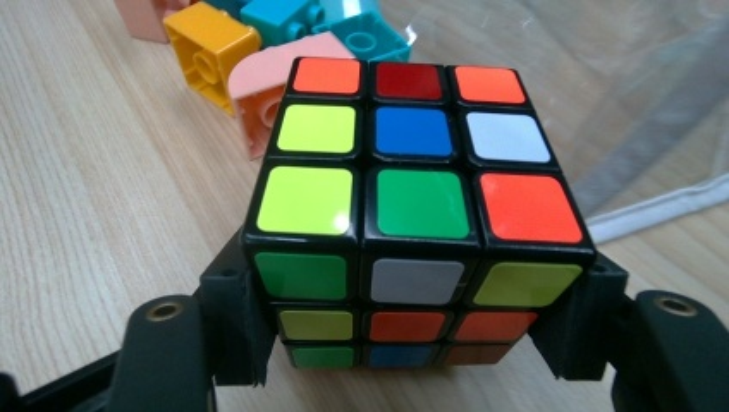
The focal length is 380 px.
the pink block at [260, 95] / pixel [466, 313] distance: 10 cm
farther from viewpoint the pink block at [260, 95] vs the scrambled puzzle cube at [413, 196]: The pink block
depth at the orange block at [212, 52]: 14 cm
